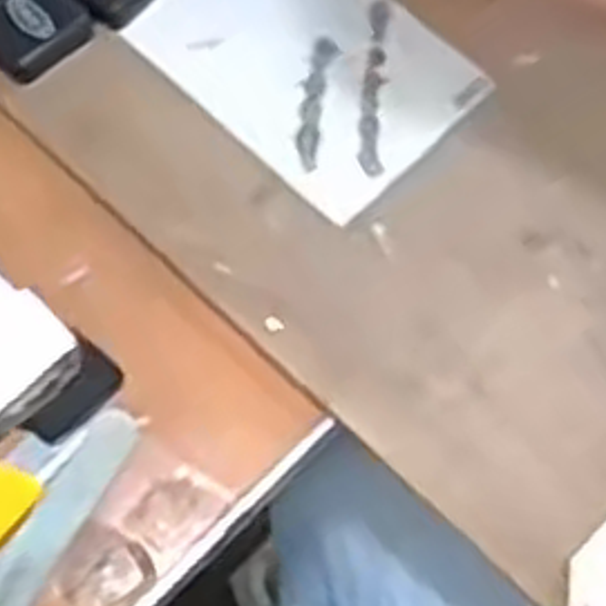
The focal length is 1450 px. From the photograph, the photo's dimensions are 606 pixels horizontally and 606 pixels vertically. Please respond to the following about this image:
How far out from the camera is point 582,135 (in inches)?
24.50

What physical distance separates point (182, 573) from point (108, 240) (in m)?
0.140

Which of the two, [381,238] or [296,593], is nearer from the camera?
[381,238]

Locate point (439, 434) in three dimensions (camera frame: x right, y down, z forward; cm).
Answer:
(5.3, 5.1, 57.3)

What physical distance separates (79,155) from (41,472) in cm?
14.0

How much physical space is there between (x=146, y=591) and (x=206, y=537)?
0.101ft

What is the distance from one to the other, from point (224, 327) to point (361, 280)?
59 mm

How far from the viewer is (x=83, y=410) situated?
0.570m

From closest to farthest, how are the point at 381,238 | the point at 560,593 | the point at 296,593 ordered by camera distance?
the point at 560,593 < the point at 381,238 < the point at 296,593

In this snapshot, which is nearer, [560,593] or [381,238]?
[560,593]

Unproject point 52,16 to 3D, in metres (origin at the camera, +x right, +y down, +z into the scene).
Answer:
(-0.109, -0.124, 0.621)

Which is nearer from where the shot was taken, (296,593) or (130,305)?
(130,305)

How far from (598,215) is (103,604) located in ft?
0.844

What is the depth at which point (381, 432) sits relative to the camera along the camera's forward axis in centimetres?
57.0

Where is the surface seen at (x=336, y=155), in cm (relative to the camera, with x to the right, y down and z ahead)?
(1.4, -6.3, 61.4)

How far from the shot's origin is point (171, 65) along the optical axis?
2.063ft

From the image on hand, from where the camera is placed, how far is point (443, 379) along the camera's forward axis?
1.908ft

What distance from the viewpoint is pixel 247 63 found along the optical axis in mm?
630

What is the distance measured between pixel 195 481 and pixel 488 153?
191 mm

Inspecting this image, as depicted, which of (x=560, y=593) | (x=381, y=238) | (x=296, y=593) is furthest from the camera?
(x=296, y=593)

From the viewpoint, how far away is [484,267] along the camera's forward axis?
60.0cm

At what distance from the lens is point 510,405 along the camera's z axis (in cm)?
57.9

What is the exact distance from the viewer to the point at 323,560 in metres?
0.695
